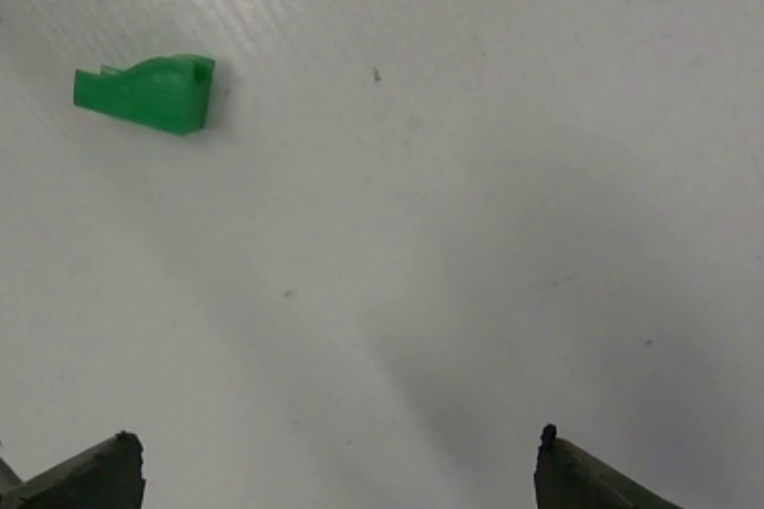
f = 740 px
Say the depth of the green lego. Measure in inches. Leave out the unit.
7.6

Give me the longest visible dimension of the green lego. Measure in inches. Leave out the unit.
1.4

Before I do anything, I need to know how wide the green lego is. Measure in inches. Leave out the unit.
0.6

